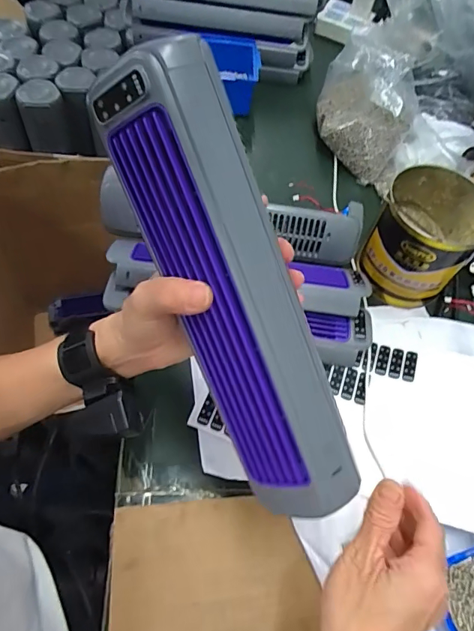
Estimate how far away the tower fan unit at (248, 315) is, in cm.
27.3
